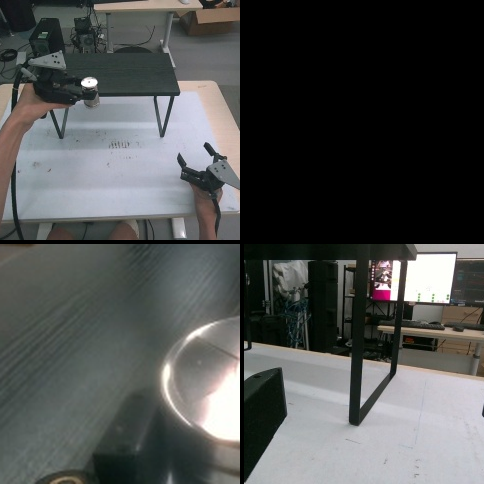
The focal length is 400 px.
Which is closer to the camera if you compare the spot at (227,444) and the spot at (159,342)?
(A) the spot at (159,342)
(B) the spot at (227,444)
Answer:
(B) the spot at (227,444)
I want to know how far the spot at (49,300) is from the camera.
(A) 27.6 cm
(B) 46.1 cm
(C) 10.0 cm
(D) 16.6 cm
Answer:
(A) 27.6 cm
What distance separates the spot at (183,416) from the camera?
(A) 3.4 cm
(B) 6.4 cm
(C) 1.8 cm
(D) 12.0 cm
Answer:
(B) 6.4 cm
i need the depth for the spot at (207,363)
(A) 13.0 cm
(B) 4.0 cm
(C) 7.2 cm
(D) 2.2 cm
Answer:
(C) 7.2 cm
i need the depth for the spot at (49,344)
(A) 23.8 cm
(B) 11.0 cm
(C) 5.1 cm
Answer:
(A) 23.8 cm
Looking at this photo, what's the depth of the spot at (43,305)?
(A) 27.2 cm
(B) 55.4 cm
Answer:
(A) 27.2 cm
